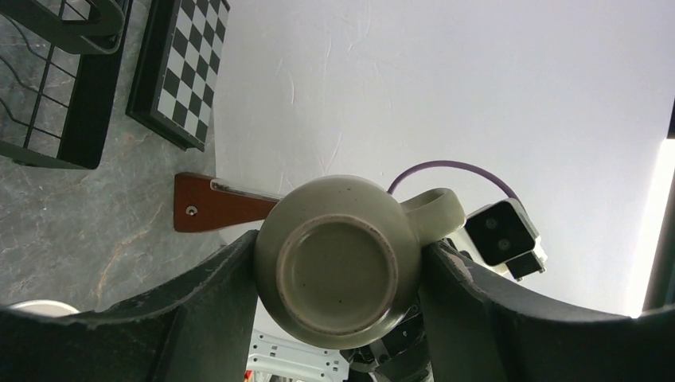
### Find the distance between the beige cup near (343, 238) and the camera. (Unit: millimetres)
109 millimetres

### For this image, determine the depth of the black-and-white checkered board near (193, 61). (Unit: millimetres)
581 millimetres

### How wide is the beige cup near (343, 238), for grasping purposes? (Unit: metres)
0.056 metres

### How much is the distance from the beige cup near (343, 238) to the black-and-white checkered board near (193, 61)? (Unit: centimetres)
58.6 centimetres

